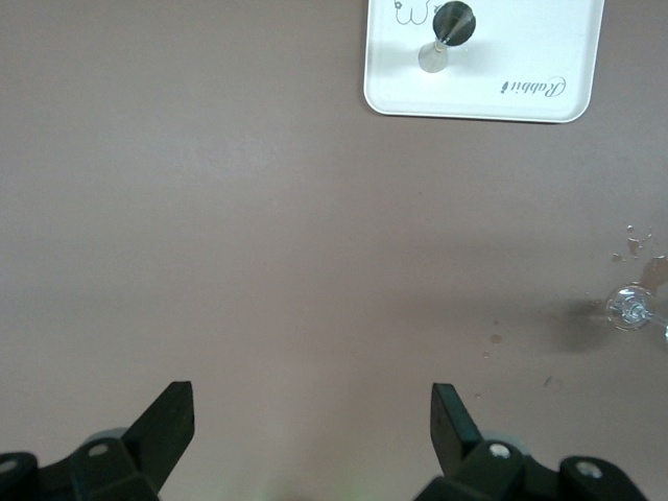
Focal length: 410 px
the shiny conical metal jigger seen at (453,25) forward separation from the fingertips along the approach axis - 0.305 metres
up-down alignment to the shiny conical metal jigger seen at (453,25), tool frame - 0.289 metres up
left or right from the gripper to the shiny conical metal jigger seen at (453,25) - right
